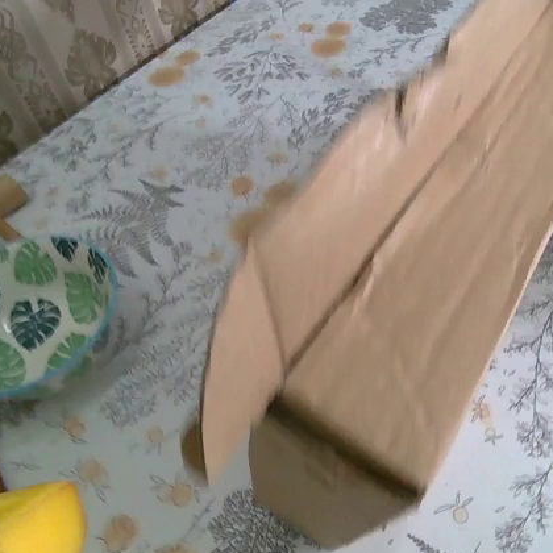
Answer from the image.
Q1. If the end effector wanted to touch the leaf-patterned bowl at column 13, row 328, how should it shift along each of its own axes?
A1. Go 21.2 cm left, 9.0 cm down and 24.5 cm forward.

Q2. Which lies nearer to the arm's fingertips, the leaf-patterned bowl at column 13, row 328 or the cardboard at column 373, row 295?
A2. Closer one's the cardboard.

